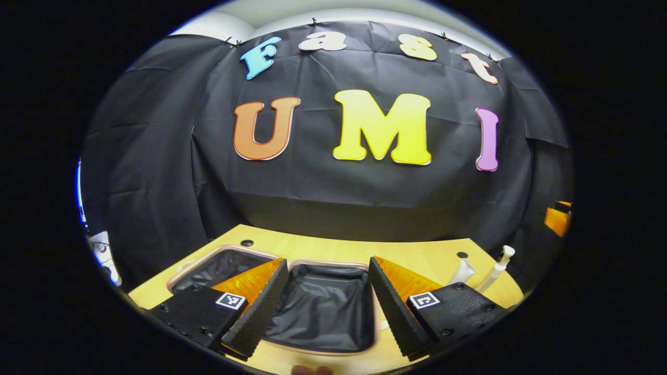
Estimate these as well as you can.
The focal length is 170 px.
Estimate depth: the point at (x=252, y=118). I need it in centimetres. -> around 54 cm
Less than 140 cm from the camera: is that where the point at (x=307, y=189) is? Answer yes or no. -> yes
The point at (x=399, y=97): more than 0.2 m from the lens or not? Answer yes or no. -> yes
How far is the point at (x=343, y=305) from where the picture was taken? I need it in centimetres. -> around 27 cm
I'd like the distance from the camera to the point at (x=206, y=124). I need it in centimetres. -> around 53 cm
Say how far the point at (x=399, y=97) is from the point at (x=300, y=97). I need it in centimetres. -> around 35 cm
